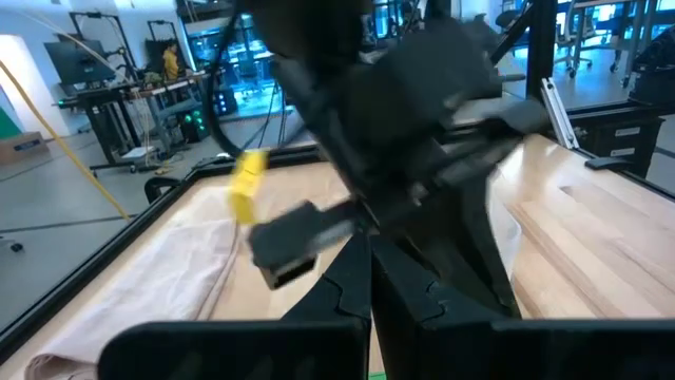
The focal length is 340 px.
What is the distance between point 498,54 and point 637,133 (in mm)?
337

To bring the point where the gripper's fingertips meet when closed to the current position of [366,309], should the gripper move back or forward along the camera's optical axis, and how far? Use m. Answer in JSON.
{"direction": "back", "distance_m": 0.047}

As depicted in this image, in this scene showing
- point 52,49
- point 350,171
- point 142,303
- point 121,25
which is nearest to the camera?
point 350,171

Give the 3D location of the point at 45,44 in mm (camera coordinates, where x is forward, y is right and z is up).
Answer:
(3357, -2925, 1474)

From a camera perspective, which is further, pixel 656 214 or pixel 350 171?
pixel 656 214

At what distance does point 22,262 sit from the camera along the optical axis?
7.478 ft

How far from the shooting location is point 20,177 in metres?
4.35

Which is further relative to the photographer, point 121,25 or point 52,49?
point 121,25

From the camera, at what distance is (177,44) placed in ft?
15.74

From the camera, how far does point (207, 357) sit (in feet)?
0.12

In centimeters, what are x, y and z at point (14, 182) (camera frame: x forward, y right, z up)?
(423.4, -408.6, 14.0)

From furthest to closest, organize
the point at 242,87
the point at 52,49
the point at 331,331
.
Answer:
the point at 242,87
the point at 52,49
the point at 331,331

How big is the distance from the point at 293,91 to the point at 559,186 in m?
0.45

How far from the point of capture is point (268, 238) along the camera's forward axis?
0.491 feet

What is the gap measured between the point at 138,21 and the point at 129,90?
4.531ft

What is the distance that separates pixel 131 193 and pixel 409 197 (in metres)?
3.67

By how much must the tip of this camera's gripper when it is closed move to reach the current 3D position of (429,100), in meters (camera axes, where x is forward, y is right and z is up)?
(0.028, 0.026, 0.056)

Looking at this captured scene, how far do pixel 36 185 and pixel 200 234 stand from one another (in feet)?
15.90

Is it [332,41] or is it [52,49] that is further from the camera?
[52,49]

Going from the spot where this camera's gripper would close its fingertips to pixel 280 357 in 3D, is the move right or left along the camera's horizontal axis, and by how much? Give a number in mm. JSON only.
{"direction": "left", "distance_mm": 17}

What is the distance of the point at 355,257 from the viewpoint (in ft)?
0.29

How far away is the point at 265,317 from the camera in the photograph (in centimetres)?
33.2

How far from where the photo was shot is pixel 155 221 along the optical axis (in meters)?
0.58

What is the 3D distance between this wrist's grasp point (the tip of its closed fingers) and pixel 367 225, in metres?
0.06

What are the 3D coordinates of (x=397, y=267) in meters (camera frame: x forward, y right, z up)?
(0.081, 0.014, -0.018)

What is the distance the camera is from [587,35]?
173.83 inches

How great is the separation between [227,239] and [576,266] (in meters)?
0.40
